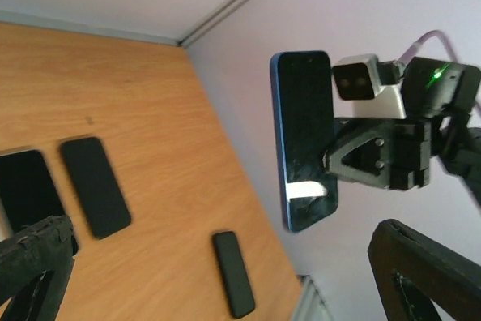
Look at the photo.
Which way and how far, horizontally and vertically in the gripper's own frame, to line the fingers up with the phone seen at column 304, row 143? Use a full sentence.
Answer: Aligning the claw with the phone seen at column 304, row 143 in the gripper's own frame takes 0.065 m right and 0.053 m down.
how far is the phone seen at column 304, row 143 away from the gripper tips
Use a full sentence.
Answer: The straight-line distance between the gripper tips and the phone seen at column 304, row 143 is 0.174 m.
